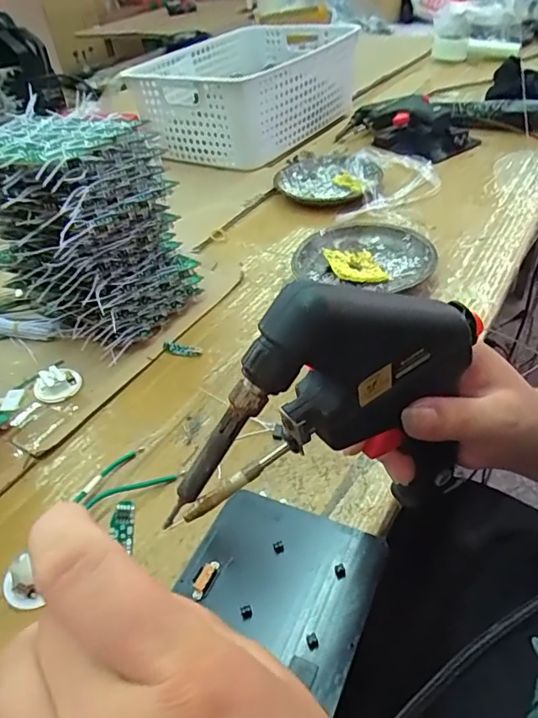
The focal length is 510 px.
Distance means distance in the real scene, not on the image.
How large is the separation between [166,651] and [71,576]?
0.092 ft

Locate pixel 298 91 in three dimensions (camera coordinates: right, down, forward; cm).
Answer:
(4.6, -40.5, 79.0)

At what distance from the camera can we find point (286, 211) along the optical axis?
699 mm

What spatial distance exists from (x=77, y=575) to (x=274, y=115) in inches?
30.60

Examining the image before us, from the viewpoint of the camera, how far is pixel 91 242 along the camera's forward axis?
43.3 cm

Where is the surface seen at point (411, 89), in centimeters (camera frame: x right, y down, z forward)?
(29.8, -56.1, 108.0)

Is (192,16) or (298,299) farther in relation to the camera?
(192,16)

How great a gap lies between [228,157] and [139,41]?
1767mm

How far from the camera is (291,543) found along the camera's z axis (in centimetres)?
31.9

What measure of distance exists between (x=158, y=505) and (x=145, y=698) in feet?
0.85

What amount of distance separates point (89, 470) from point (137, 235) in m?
0.21

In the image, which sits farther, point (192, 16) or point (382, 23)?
point (192, 16)

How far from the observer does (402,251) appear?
22.27 inches

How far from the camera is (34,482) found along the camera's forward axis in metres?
0.39

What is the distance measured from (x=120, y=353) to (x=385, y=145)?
58.7cm

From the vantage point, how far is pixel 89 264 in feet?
1.43

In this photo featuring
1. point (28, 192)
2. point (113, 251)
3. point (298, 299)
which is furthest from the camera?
point (113, 251)

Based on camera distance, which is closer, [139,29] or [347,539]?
[347,539]

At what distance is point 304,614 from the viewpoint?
0.939 feet

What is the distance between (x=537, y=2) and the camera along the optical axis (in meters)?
1.22

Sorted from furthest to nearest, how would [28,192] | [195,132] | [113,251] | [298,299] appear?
[195,132]
[113,251]
[28,192]
[298,299]

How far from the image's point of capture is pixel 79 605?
0.374 feet

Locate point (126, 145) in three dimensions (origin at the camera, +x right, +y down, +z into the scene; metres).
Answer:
(-0.119, -0.178, 0.438)
